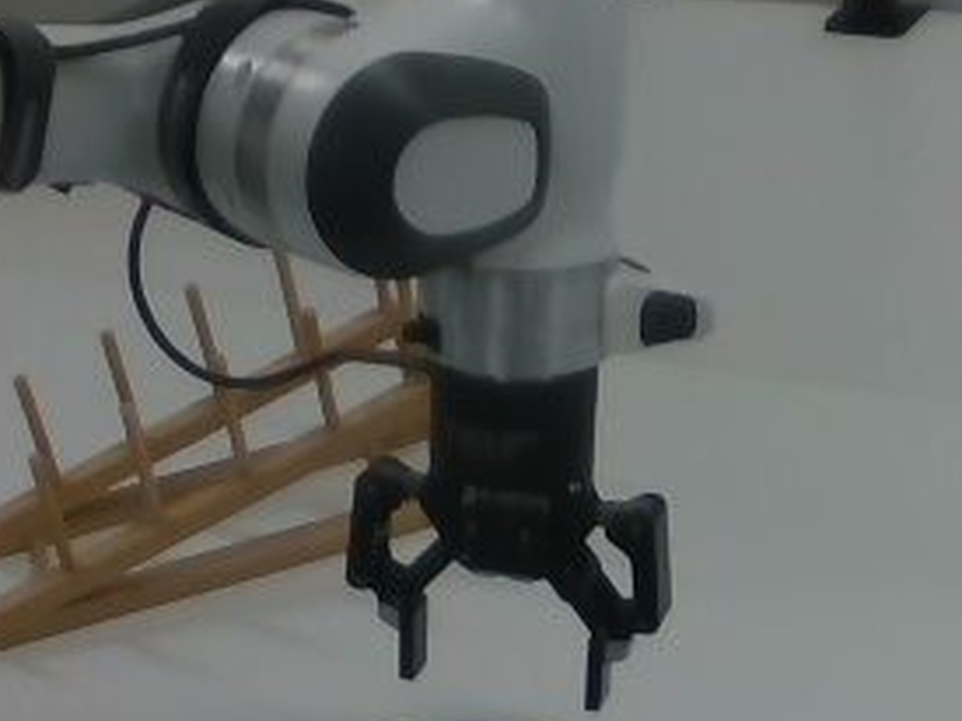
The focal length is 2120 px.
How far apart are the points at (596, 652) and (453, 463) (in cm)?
11.4
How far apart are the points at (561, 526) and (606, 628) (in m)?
0.05
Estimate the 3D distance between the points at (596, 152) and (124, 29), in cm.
19.6
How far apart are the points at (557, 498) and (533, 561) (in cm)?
3.1
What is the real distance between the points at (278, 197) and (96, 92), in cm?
9.2
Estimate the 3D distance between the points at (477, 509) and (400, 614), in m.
0.07
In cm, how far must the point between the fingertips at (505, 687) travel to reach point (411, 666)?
4.5
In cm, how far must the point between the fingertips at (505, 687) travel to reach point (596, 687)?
5.0
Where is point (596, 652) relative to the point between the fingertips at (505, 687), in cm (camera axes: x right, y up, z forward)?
4.2, 1.9, -3.2
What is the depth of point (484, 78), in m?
0.81
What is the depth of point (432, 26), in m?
0.81
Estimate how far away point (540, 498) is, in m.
0.94
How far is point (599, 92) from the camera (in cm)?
86.4
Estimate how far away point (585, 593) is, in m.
0.95
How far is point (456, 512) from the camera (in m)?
0.96
